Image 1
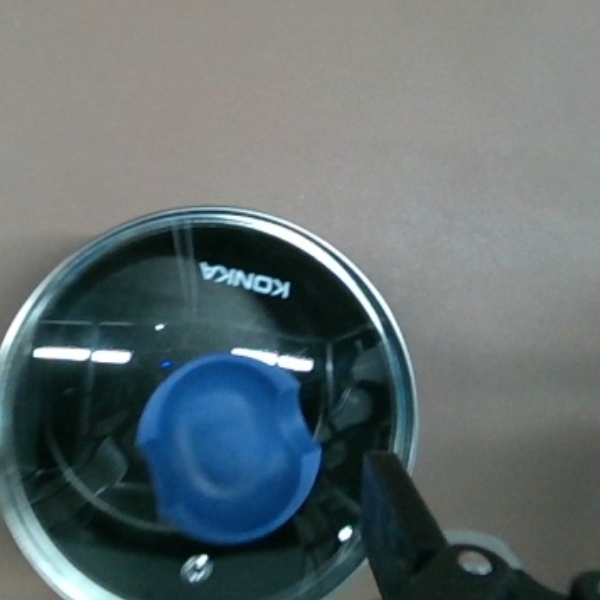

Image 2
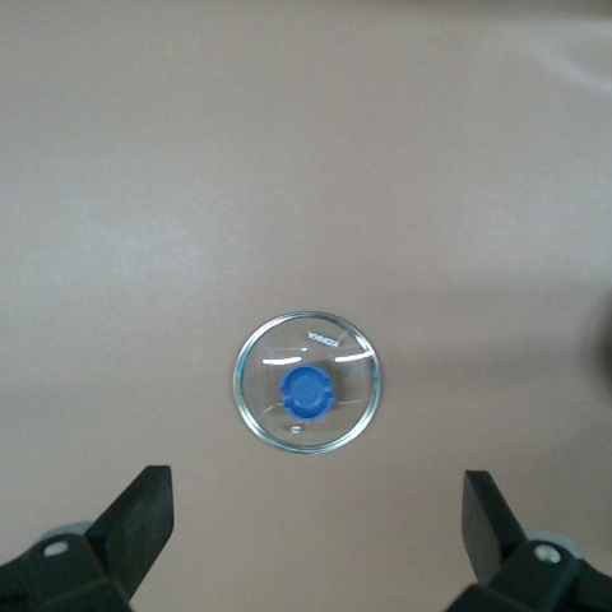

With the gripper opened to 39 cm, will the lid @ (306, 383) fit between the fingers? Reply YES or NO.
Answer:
YES
